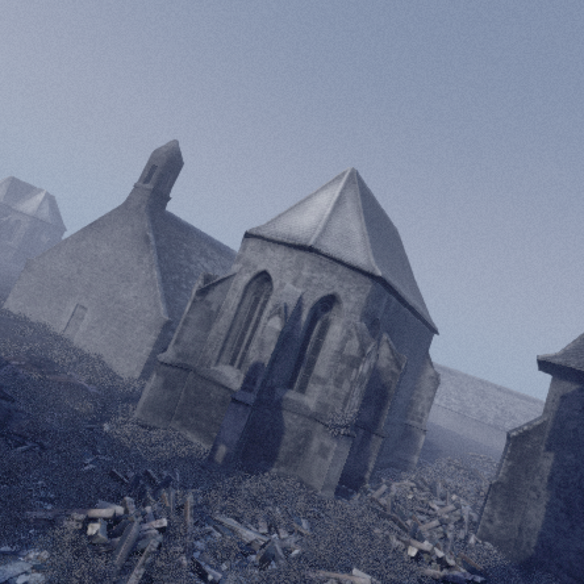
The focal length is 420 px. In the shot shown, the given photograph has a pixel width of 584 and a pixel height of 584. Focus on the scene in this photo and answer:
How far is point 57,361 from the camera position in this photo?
59.6 feet

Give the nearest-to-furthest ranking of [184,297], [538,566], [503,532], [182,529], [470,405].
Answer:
[182,529]
[538,566]
[503,532]
[184,297]
[470,405]

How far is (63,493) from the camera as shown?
29.1 feet

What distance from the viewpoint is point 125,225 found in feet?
84.0

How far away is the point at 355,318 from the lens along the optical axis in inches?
589

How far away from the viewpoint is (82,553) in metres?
7.44

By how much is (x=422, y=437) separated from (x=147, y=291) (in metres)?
16.4

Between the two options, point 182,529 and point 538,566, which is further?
point 538,566

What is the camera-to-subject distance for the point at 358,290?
14.9 metres

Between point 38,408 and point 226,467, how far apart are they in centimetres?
525

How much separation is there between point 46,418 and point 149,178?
58.1 ft

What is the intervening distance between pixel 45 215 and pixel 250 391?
69.9 meters

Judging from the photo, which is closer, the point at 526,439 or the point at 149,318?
the point at 526,439

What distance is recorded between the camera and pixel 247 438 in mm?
13945

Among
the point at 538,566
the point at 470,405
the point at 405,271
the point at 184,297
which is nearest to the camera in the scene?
the point at 538,566

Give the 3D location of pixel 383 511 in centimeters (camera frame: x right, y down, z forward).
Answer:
(306, 711, 1387)

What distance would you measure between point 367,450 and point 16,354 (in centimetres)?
1369

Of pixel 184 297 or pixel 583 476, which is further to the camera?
pixel 184 297

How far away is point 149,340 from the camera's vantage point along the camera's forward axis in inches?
836

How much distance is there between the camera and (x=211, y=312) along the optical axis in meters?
15.4

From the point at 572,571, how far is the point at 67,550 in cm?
1424

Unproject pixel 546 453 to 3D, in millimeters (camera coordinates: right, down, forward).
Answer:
(9437, 5946, 14878)

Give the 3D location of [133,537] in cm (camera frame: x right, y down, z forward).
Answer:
(-263, 415, 780)
